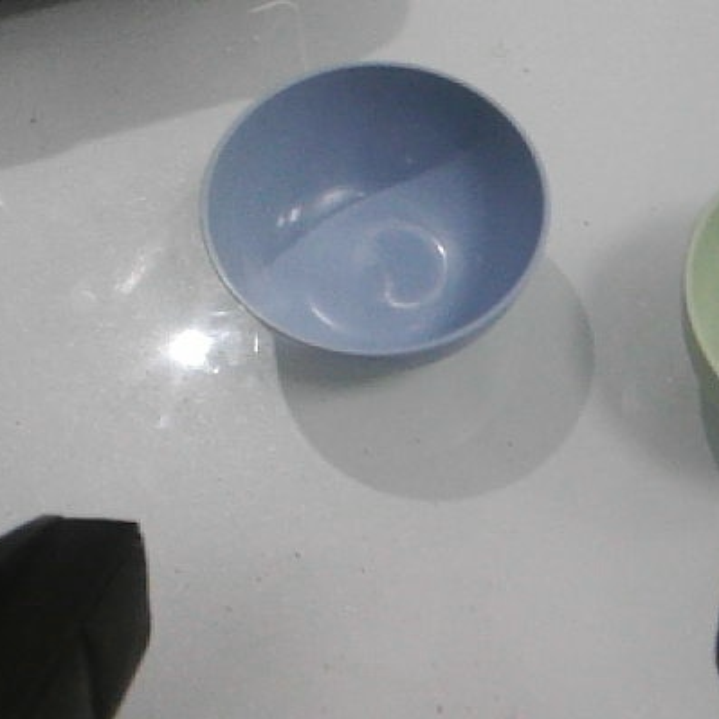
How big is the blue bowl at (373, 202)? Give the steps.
Physical span ≈ 13.3 cm
Edges: (202, 210), (545, 210)
Span in pixels = 545 − 202 = 343 px
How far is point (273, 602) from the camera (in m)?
0.34
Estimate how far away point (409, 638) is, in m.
0.33
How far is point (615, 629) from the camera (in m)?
0.33
